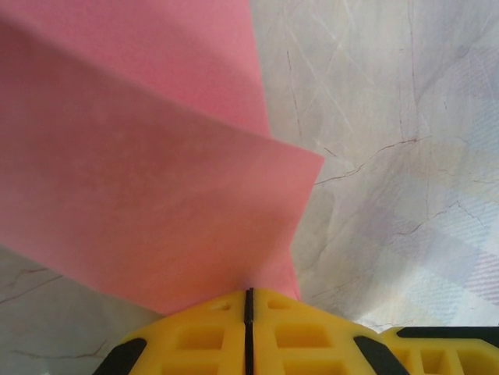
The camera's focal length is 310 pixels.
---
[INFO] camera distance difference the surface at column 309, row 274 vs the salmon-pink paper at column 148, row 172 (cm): 4.9
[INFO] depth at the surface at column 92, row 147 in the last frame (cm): 5.4
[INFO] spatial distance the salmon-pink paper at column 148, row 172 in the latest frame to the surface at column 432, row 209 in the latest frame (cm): 15.5
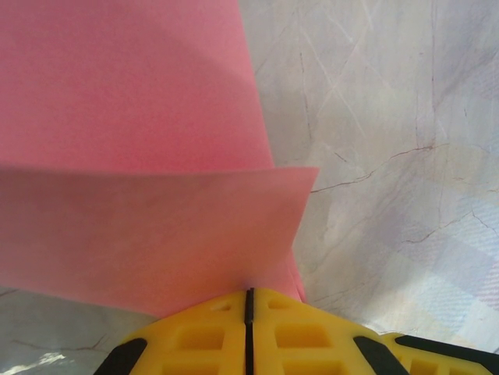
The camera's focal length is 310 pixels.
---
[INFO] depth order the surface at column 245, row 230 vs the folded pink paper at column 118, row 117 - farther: surface at column 245, row 230
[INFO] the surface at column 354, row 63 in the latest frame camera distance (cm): 8.1
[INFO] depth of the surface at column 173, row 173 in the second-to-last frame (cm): 6.5
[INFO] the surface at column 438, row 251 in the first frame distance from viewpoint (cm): 19.0
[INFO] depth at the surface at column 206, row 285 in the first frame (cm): 8.1
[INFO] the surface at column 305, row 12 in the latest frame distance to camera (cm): 6.7
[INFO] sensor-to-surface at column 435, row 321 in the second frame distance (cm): 22.1
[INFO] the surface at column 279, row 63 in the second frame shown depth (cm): 6.8
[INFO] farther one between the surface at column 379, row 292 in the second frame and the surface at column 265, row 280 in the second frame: surface at column 379, row 292 in the second frame
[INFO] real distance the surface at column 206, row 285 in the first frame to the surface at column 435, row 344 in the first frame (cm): 8.4
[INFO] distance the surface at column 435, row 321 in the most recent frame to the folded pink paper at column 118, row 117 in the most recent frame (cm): 25.6
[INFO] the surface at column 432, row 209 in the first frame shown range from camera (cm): 16.0
